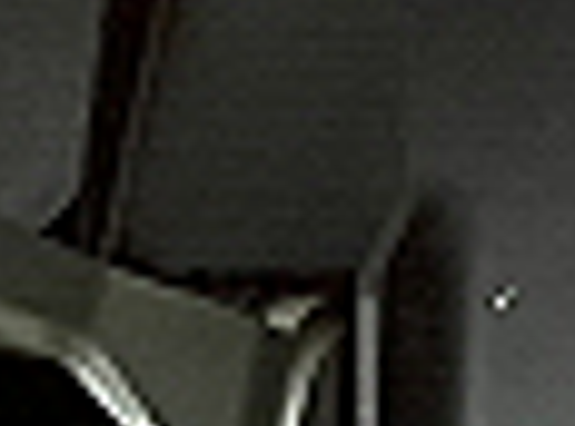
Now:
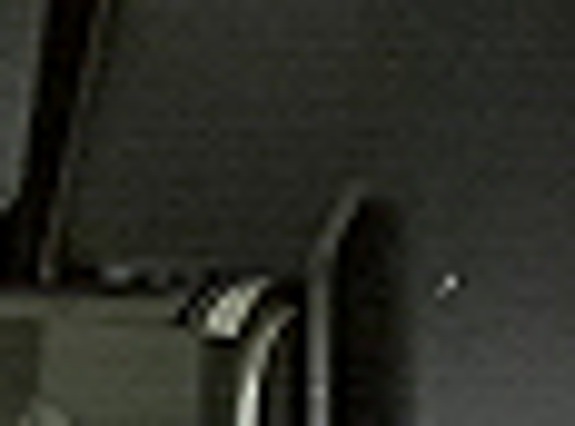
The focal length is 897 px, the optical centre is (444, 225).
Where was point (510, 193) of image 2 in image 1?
[574, 205]
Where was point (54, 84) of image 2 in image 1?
[113, 77]
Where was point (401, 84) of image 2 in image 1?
[461, 86]
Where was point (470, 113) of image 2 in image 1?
[534, 119]
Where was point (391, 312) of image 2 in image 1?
[446, 328]
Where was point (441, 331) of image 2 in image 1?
[497, 351]
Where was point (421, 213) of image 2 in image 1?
[479, 224]
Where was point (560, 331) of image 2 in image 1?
out of view
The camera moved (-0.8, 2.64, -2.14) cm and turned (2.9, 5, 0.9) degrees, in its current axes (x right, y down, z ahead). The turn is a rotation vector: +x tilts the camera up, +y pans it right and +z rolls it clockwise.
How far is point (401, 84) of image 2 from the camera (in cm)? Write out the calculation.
In image 1: (461, 86)
Lens distortion: small
Corrected for the turn = (461, 86) rotated by (-2.9, -5, -0.9) degrees = (381, 132)
Parallax in y = 132 - 84 = 48 px
Pixels from centre = 132 - 225 = -93 px
Depth = (focal length * move down - pixels from centre * move ahead) / parallax = (897 * 2.64 - (-93) * (-2.14)) / 48 = (2368.08 - 199.02) / 48 = 2169.06 / 48 = 45.2 cm
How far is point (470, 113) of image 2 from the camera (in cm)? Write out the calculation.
In image 1: (534, 119)
Lens distortion: small
Corrected for the turn = (534, 119) rotated by (-2.9, -5, -0.9) degrees = (454, 164)
Parallax in y = 164 - 113 = 51 px
Pixels from centre = 164 - 225 = -61 px
Depth = (focal length * move down - pixels from centre * move ahead) / parallax = (897 * 2.64 - (-61) * (-2.14)) / 51 = (2368.08 - 130.54) / 51 = 2237.54 / 51 = 43.9 cm
